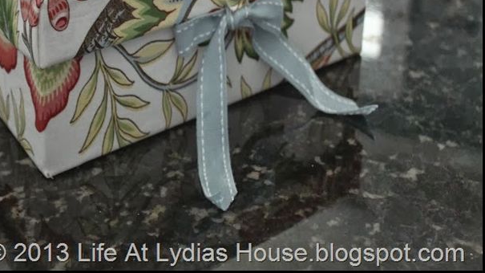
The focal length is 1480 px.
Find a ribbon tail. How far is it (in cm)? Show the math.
Location: (214, 123)
Endpoints: (217, 206), (219, 22)
Size in pixels = sqrt((219 - 217)^2 + (206 - 22)^2) = 184 px
Actual size ≈ 9.6 cm
Distance from the camera = focal length * actual size / size in pixels = 1480 * 9.6 / 184 = 77.2 cm
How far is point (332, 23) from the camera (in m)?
0.841
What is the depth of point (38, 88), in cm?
73.3
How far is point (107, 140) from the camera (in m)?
0.769
